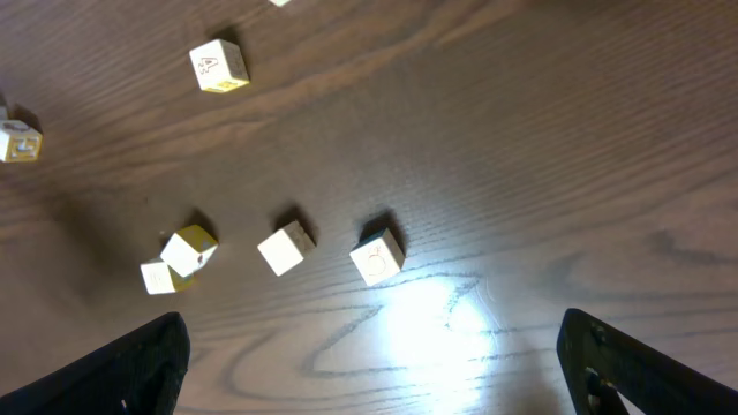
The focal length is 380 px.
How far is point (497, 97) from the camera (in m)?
0.270
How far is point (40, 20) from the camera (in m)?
0.351
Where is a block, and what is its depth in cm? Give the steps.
Location: (285, 248)
Endpoints: (268, 262), (306, 233)
Span in the image = √((306 - 268)² + (262 - 233)²) = 48 px
Physical span ≈ 3.9 cm
Distance = focal length · physical span / span in the image = 380 · 3.9 / 48 = 30.9 cm
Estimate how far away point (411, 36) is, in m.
0.276
